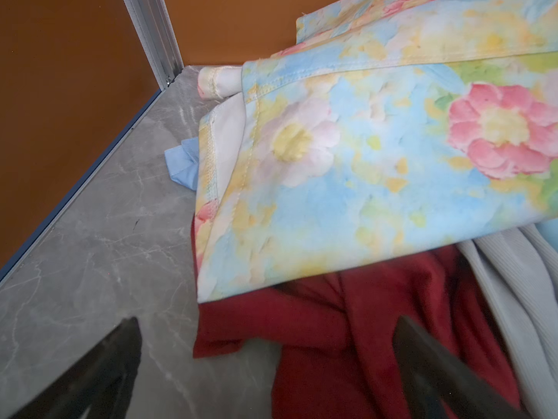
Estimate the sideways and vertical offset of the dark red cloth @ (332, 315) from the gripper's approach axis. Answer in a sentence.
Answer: You'd move 33 mm to the right and 26 mm down.
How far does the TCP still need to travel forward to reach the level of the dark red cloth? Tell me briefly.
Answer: About 26 mm, forward only.
